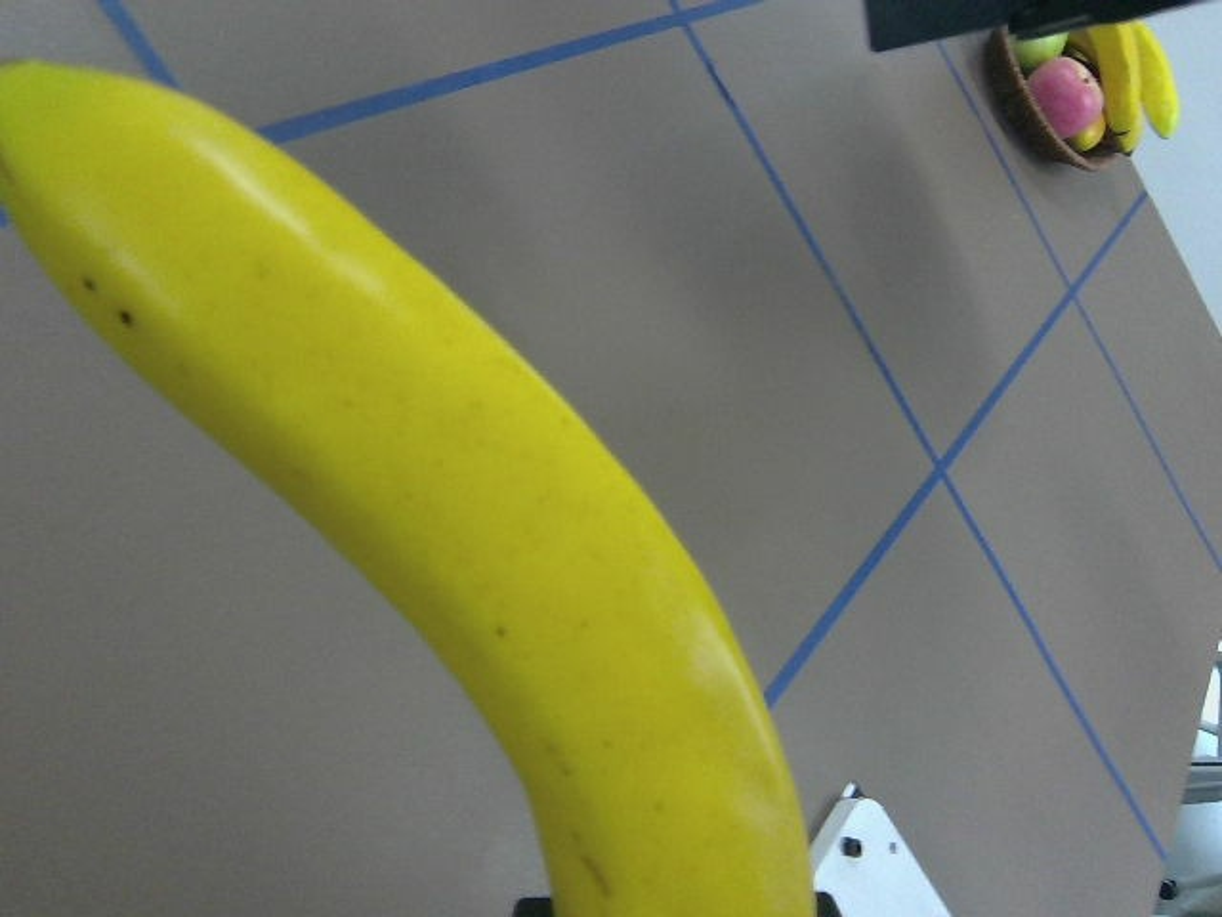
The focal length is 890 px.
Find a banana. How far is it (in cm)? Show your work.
Position in the image: (294, 333)
Endpoints: (336, 546), (543, 380)
Span in pixels = √((543 - 336)² + (546 - 380)²) = 265 px
Actual span ≈ 3.3 cm
Distance = focal length × actual span / span in pixels = 890 × 3.3 / 265 = 11.1 cm
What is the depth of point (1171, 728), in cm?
69.9
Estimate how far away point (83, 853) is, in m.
0.300
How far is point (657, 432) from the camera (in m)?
0.493
